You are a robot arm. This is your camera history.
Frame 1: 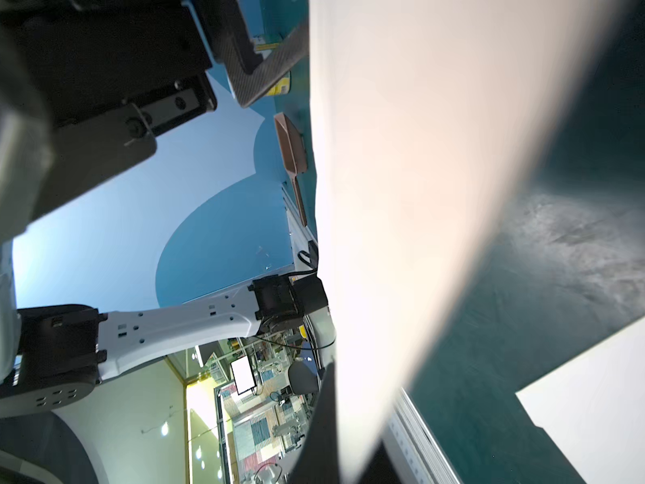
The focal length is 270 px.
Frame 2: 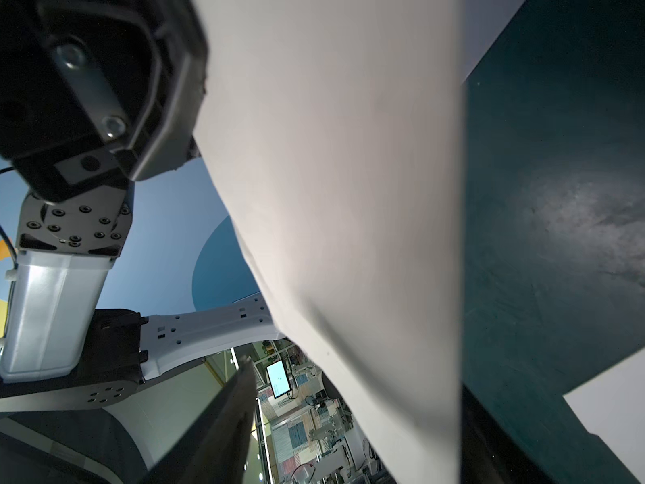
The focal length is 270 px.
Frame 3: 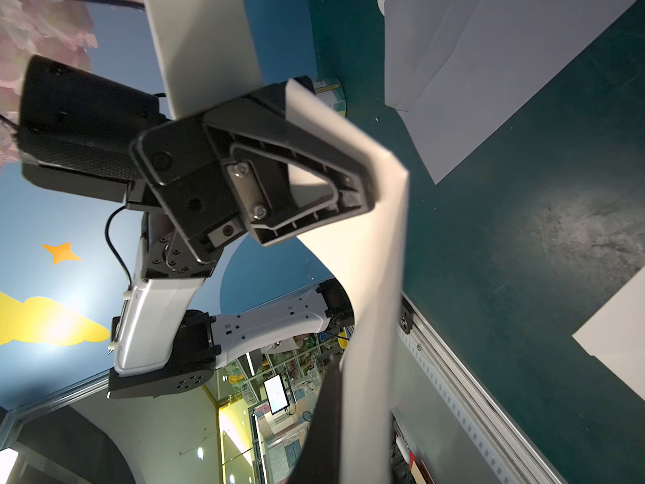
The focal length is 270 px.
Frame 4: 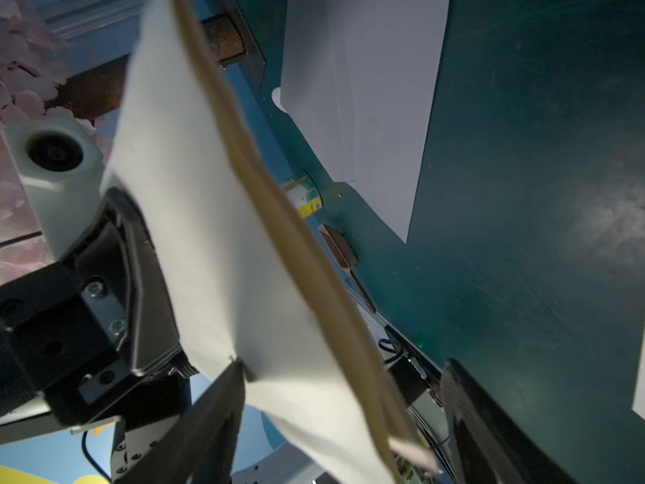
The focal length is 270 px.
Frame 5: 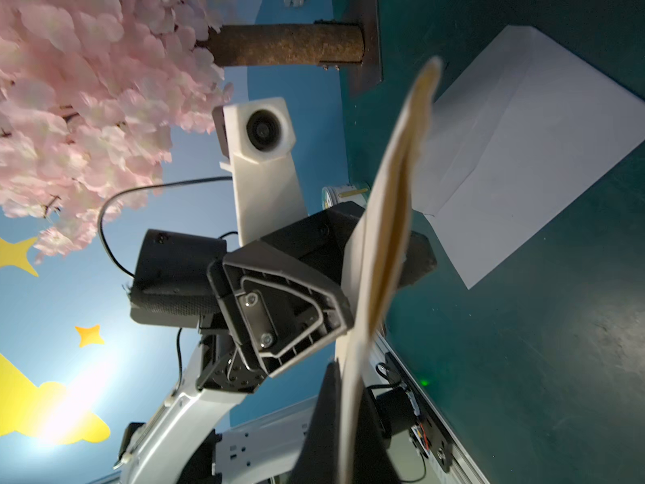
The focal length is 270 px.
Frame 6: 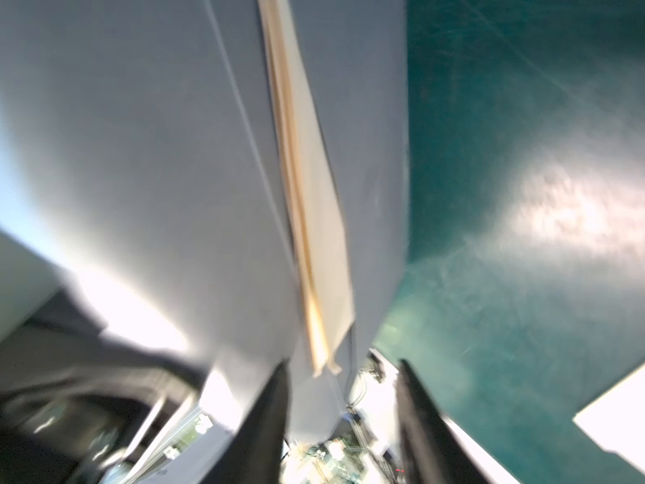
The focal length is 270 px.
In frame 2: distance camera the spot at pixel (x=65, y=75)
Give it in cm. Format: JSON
{"estimate_cm": 7.2}
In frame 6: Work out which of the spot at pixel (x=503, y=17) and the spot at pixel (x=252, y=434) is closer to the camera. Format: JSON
{"estimate": "spot at pixel (x=252, y=434)"}
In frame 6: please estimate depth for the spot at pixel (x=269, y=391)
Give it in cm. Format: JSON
{"estimate_cm": 8.2}
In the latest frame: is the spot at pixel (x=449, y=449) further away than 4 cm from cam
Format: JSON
{"estimate": true}
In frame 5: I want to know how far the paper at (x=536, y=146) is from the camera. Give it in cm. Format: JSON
{"estimate_cm": 20.6}
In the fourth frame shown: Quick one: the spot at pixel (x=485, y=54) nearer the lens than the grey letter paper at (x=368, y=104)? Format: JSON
{"estimate": true}
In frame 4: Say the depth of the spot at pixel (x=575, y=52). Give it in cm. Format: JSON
{"estimate_cm": 9.0}
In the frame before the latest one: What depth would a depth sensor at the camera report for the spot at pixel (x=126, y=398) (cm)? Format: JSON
{"estimate_cm": 71.6}
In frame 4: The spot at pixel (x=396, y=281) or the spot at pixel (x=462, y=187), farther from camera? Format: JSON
{"estimate": "spot at pixel (x=396, y=281)"}
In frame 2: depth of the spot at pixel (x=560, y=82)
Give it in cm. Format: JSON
{"estimate_cm": 10.3}
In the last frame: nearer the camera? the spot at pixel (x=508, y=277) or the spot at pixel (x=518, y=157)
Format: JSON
{"estimate": "spot at pixel (x=518, y=157)"}
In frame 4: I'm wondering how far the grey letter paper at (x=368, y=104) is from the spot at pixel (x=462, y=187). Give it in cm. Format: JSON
{"estimate_cm": 9.9}
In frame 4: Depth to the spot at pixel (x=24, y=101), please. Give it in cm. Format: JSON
{"estimate_cm": 32.1}
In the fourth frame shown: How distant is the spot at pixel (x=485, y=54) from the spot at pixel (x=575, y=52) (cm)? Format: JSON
{"estimate_cm": 3.6}
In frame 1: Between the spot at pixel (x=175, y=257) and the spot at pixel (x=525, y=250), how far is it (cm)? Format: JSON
{"estimate_cm": 77.5}
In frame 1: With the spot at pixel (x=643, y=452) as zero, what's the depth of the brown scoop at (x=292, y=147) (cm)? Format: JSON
{"estimate_cm": 32.2}
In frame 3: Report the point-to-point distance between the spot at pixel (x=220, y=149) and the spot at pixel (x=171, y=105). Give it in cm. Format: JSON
{"estimate_cm": 2.8}
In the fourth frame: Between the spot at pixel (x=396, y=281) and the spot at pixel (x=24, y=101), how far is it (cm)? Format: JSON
{"estimate_cm": 49.1}
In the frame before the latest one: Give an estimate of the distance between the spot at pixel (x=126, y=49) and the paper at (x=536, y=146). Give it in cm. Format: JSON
{"estimate_cm": 43.0}
